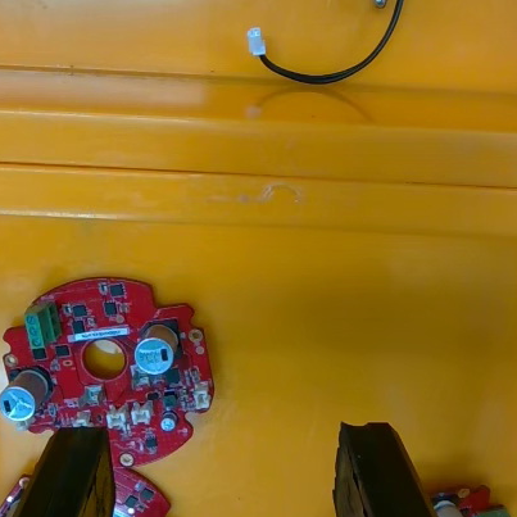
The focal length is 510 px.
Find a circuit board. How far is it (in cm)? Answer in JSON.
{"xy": [166, 367], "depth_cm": 20.4}
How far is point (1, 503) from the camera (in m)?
0.257
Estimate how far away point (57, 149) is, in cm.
13.5
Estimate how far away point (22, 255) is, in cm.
21.5
